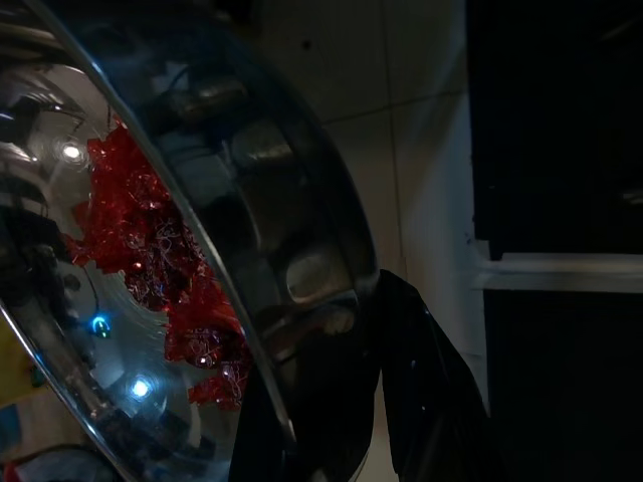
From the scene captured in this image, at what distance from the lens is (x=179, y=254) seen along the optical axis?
14.5 cm

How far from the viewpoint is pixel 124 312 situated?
0.191m

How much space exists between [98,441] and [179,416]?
0.042 meters

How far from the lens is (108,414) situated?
0.200 metres

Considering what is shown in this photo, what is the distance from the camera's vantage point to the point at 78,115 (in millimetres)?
152

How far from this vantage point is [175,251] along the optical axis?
145mm

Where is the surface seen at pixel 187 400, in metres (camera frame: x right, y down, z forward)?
(-0.061, 0.070, 0.179)

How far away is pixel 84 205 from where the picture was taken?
175 millimetres

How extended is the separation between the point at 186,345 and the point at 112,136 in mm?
83

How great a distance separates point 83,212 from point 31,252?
0.152 feet

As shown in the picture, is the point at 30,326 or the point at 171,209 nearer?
the point at 171,209

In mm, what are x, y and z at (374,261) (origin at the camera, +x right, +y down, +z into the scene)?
(10, 4, 84)

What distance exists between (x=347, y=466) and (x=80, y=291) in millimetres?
182

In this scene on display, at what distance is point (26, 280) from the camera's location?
0.656ft

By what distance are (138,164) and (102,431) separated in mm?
132

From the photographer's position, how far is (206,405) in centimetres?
17.1

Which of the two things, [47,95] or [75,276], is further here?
[75,276]

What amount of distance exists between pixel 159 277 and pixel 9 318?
0.102 meters

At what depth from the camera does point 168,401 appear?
18.6cm

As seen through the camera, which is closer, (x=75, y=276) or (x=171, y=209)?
(x=171, y=209)

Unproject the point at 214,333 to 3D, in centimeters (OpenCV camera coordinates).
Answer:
(-4.2, 3.6, 15.5)
